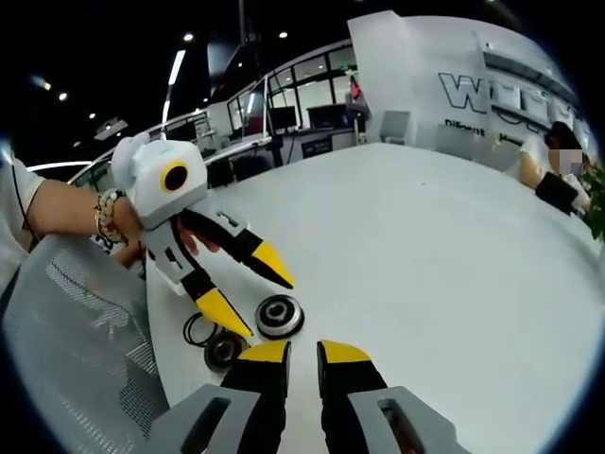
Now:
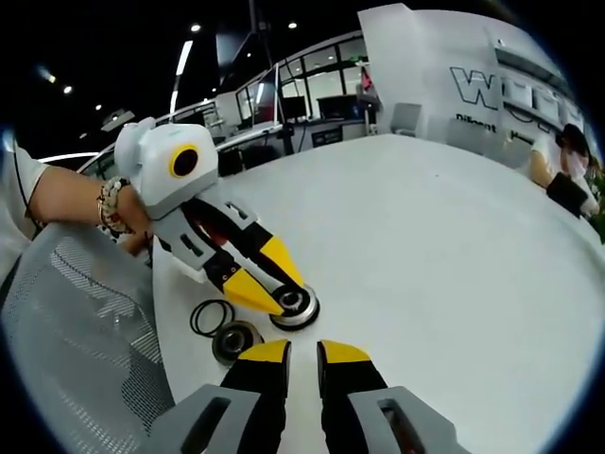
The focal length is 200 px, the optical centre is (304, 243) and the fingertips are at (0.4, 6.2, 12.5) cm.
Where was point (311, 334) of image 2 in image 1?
[300, 341]
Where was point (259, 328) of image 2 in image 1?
[247, 339]
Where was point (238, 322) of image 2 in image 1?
[228, 332]
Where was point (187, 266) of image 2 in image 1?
[169, 280]
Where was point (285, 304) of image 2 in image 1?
[271, 315]
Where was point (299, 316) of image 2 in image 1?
[285, 325]
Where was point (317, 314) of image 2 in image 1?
[302, 323]
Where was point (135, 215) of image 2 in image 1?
[130, 224]
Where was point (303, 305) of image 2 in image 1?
[288, 316]
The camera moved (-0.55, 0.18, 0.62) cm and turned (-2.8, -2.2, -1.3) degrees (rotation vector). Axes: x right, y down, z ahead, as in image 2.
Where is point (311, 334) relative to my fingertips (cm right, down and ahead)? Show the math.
In image 1: (300, 341)
Lens distortion: small
Corrected for the turn = (300, 341) rotated by (2.8, 2.2, 1.3) degrees = (306, 329)
Parallax in x = 306 - 311 = -5 px, too small to triangulate
Depth by eye: about 15.2 cm
Right of the camera: about 0.6 cm
Down from the camera: about 7.5 cm
From the fingertips = (right, down, depth) - fingertips = (0.6, 7.5, 15.2) - (0.4, 6.2, 12.5) = (0.2, 1.3, 2.7) cm
Between the fingers? no
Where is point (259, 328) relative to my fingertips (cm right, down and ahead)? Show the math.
In image 1: (247, 339)
Lens distortion: too large to triangulate
Depth by eye: about 16.2 cm
Right of the camera: about -3.9 cm
Down from the camera: about 7.5 cm
From the fingertips = (right, down, depth) - fingertips = (-3.9, 7.5, 16.2) - (0.4, 6.2, 12.5) = (-4.3, 1.3, 3.7) cm
Between the fingers? no
